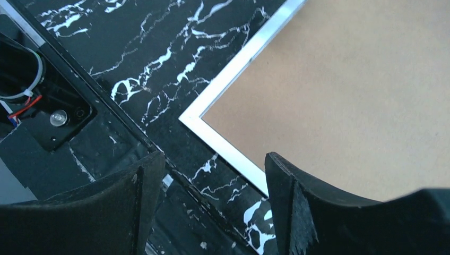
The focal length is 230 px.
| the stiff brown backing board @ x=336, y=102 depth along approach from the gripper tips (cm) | 9.4 |
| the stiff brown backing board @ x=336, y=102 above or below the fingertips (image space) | above |
